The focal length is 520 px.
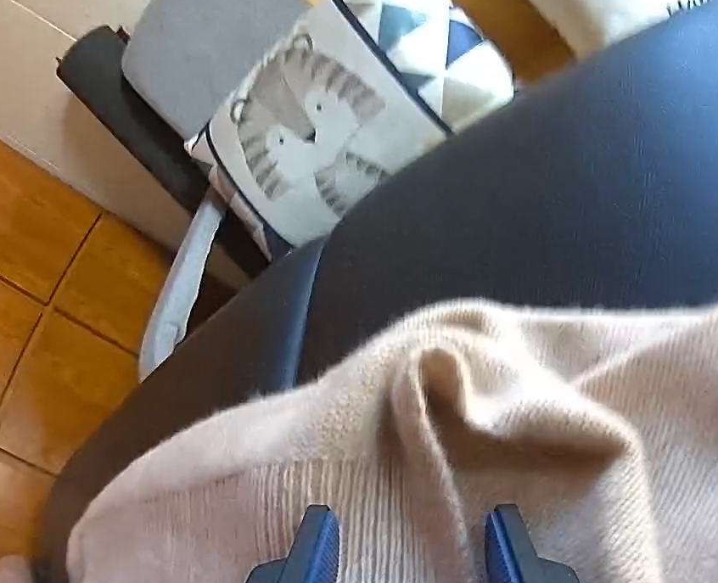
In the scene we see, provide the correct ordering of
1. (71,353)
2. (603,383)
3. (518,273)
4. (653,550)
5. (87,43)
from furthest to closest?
(71,353)
(87,43)
(518,273)
(603,383)
(653,550)

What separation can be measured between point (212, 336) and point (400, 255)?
0.221 m

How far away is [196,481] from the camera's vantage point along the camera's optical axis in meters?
0.183

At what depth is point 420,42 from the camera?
0.638 m

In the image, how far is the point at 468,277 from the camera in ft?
0.759

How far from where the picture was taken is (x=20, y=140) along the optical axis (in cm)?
124.5

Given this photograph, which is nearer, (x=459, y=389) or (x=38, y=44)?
(x=459, y=389)

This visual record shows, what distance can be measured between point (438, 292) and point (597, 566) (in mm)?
162

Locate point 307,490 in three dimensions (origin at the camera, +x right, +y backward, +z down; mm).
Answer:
(-15, -141, 56)

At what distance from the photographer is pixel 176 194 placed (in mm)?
1106

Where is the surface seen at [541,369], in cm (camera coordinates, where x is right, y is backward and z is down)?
(4.9, -13.5, 2.0)

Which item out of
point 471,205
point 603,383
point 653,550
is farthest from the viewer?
point 471,205

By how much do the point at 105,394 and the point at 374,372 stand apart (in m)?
1.211

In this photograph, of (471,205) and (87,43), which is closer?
(471,205)

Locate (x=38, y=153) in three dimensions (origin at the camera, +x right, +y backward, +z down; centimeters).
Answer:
(-92.6, -128.3, -44.1)

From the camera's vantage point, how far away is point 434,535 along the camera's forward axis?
11.8 cm

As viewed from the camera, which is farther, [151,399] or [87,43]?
[87,43]

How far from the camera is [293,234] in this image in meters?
0.847

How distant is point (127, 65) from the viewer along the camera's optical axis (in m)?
0.917

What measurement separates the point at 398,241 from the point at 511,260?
0.298ft

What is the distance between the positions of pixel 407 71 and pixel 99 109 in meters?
0.738

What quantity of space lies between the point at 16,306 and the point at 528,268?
126.6cm

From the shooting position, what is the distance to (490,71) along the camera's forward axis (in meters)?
0.641
